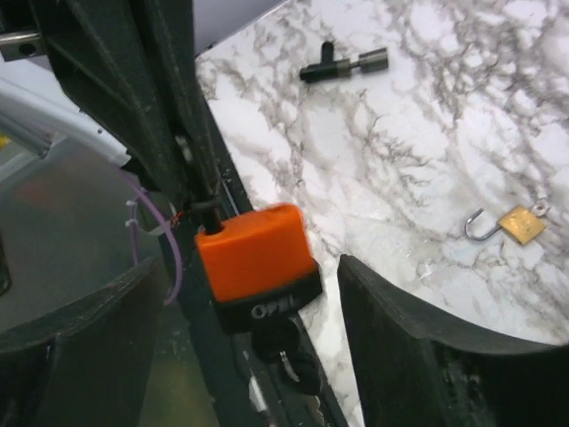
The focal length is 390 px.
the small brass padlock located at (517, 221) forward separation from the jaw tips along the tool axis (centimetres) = 18.1
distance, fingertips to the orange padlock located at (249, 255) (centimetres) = 0.7
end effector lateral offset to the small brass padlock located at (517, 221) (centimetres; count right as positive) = 28.2
